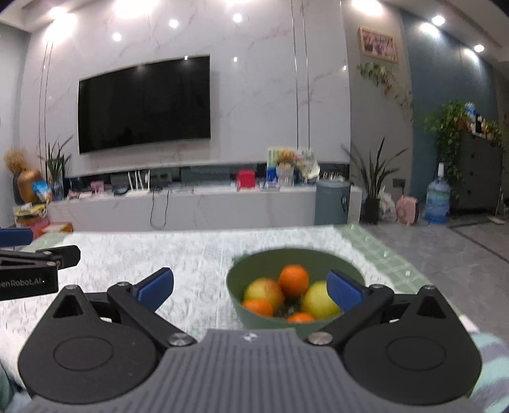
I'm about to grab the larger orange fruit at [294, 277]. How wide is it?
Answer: Around 4.7 cm.
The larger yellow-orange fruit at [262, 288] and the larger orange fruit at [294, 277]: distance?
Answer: Around 4.9 cm.
